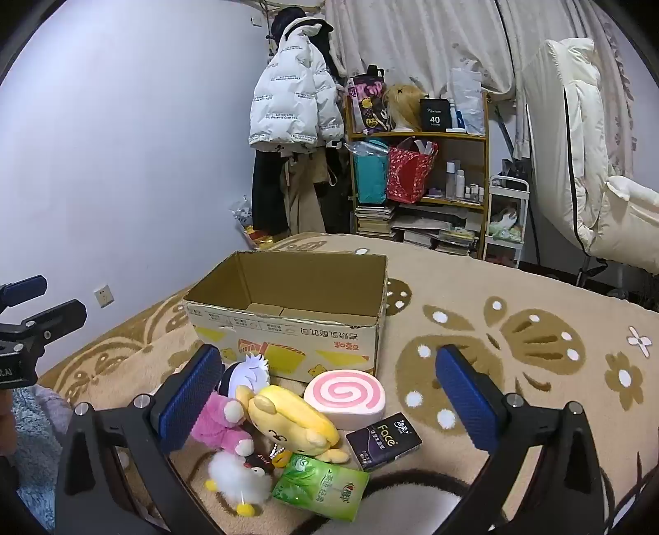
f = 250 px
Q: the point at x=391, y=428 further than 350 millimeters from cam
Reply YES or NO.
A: NO
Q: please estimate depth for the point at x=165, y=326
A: About 430 millimeters
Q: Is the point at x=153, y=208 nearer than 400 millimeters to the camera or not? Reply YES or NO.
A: NO
